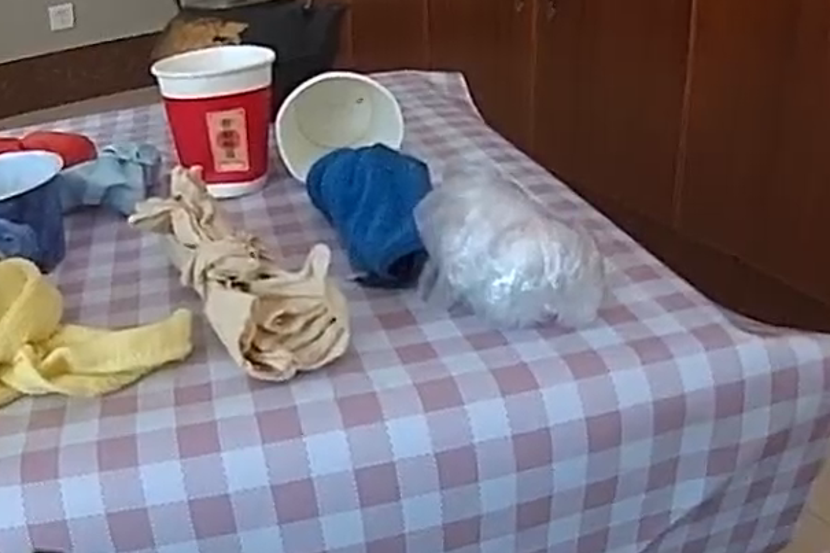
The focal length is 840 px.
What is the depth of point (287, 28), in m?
0.582
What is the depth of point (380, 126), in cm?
48.7
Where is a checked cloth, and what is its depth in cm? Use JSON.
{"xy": [214, 482], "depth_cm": 27.4}
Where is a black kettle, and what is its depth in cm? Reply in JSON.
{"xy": [251, 24], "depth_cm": 57.3}
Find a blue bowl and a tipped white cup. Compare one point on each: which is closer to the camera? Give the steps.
Blue bowl: pixel (2, 207), depth ≈ 36.8 cm
Tipped white cup: pixel (343, 121), depth ≈ 48.8 cm
Compare the depths: 36.8 < 48.8
Closer: blue bowl
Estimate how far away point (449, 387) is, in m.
0.304
